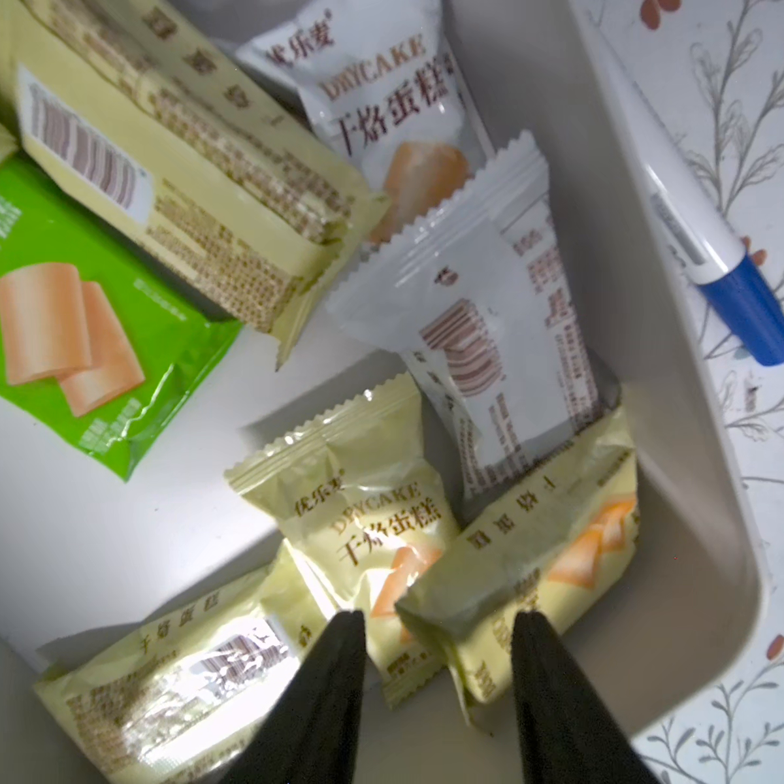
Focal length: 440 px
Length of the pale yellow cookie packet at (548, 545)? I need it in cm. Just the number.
6.5
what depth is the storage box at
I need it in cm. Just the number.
12.2
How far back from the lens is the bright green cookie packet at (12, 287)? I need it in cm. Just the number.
9.5
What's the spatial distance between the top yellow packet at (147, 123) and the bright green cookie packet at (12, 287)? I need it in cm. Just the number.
5.0
